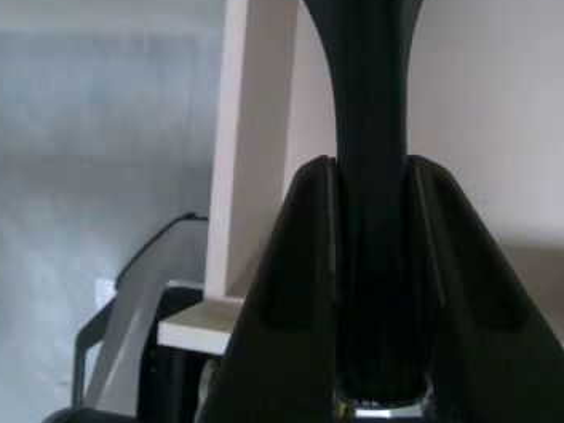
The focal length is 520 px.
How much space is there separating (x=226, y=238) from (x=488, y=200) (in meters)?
0.25

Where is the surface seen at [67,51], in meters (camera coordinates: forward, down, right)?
(1.022, -0.307, -0.406)

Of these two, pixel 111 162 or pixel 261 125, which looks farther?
pixel 111 162

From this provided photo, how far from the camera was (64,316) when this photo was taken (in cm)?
111.0

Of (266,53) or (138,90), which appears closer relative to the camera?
(266,53)

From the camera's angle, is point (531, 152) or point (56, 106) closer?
point (531, 152)

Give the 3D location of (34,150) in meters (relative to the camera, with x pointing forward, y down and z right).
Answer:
(1.075, -0.122, -0.486)

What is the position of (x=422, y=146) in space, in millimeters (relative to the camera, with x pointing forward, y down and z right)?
(495, -64, 137)

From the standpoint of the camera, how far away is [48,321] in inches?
44.28

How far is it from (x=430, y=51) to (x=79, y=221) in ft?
2.67

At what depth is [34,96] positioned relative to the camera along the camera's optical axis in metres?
1.06

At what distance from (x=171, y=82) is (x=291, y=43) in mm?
503

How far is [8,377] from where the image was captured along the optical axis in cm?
118.1

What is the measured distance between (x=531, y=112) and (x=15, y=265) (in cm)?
104.1

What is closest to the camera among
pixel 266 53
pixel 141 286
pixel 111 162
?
pixel 266 53

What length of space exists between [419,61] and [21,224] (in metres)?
0.92

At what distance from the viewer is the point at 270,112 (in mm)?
479

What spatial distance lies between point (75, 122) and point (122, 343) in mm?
487

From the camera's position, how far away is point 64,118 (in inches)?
41.12

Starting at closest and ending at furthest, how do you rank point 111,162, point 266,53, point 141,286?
1. point 266,53
2. point 141,286
3. point 111,162

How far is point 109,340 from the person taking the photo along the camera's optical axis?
2.552 feet

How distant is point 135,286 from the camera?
74.8cm

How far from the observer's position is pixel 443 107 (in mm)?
479
